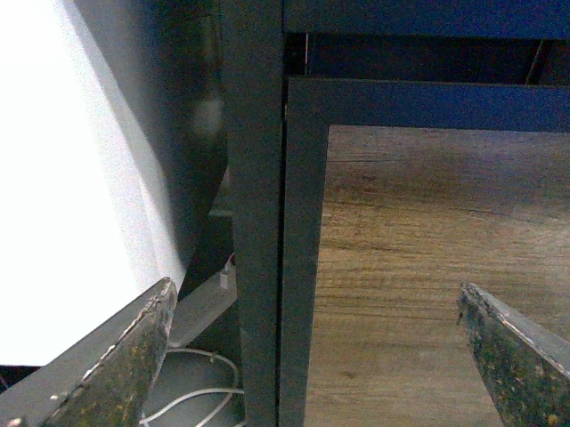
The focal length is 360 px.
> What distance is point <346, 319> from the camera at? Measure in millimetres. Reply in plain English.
I'd estimate 325 mm.
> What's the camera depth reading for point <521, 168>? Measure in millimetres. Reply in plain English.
234 mm or so.
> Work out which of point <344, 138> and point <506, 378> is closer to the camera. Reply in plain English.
That's point <506, 378>.
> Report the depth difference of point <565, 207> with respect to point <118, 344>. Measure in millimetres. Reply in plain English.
Roughly 177 mm.
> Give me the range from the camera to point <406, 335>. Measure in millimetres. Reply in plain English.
About 330 mm.
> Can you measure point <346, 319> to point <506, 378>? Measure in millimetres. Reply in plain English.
I'd say 251 mm.
